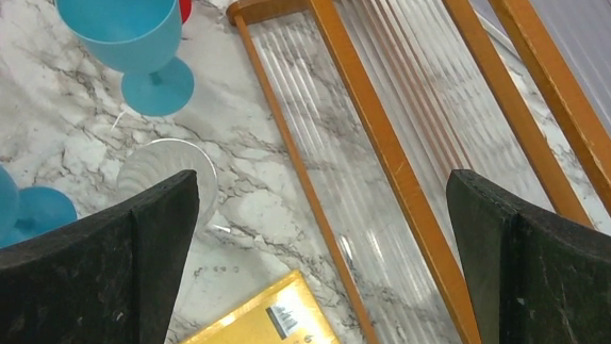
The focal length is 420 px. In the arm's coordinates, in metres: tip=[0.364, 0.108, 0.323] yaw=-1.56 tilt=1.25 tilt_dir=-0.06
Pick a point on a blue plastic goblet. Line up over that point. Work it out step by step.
Blue plastic goblet: at (117, 0)
Spot straight below the gripper: (266, 248)
Error right in the image ≈ -0.141 m
Error up in the image ≈ 0.186 m
Image right, in the arm's axes = (cos(yaw), sin(yaw)) = (cos(-1.56), sin(-1.56)) = (0.011, -1.000)
Image up, in the arm's axes = (-sin(yaw), cos(yaw)) = (1.000, 0.011)
Move = error right * image right + error up * image up = -0.141 * (0.011, -1.000) + 0.186 * (1.000, 0.011) = (0.184, 0.143) m
New position = tip + move = (0.364, 0.108) + (0.184, 0.143) = (0.548, 0.251) m
Length of the move = sqrt(0.184^2 + 0.143^2) = 0.233 m
Lined up before the move (within 0.02 m)? 0.233 >= 0.02, so no
